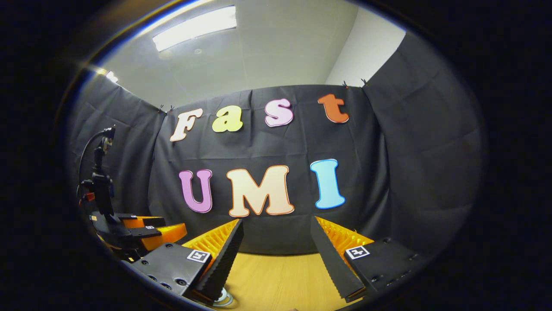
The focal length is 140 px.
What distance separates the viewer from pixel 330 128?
83.6 centimetres

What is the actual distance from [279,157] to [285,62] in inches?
78.08

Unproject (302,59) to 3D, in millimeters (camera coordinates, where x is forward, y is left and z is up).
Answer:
(1634, -426, 1812)

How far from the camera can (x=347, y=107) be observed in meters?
0.864

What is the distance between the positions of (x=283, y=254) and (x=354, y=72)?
2.144 metres

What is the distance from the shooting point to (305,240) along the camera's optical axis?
65.3 cm

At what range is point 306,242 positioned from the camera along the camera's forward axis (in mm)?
648

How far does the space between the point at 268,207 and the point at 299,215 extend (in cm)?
18.3

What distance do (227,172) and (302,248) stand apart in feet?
2.232

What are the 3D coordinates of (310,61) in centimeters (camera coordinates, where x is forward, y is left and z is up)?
(167.9, -57.7, 180.7)

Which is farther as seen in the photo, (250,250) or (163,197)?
(163,197)

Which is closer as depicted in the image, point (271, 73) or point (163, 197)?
point (163, 197)

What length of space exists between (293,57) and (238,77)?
40.87 inches

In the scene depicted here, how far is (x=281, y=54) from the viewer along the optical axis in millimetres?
1534

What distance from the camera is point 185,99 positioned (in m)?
2.323

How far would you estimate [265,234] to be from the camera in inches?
26.73

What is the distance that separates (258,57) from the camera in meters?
1.585

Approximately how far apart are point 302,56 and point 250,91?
146.1cm

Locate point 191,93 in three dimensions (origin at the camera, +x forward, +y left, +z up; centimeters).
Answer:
(218.6, 175.4, 156.8)

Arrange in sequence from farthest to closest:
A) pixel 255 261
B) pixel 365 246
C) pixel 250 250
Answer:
pixel 250 250 > pixel 255 261 > pixel 365 246

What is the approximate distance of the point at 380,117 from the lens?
0.754 metres

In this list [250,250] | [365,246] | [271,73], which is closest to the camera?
[365,246]
